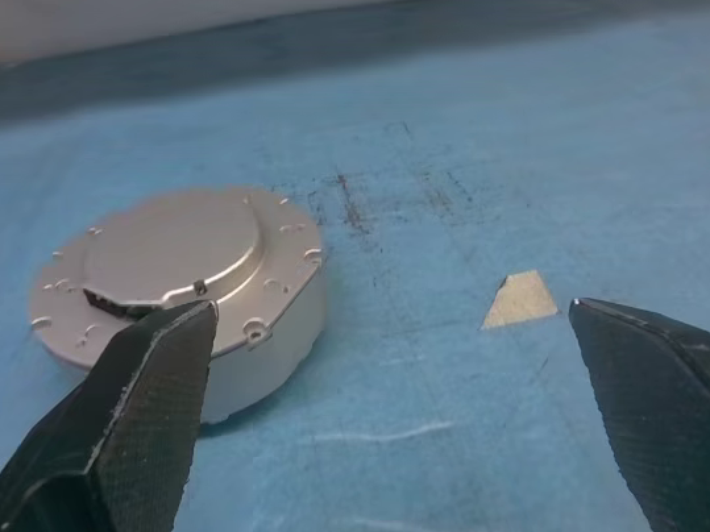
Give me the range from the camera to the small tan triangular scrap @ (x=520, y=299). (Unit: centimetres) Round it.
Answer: 22 cm
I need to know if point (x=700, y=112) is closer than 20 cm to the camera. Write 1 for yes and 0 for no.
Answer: 0
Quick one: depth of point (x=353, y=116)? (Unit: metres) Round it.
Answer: 0.37 m
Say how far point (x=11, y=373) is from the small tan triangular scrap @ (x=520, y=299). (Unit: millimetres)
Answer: 222 mm
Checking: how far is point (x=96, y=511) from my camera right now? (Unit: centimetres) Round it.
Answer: 6 cm
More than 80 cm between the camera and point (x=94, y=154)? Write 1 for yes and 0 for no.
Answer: 0
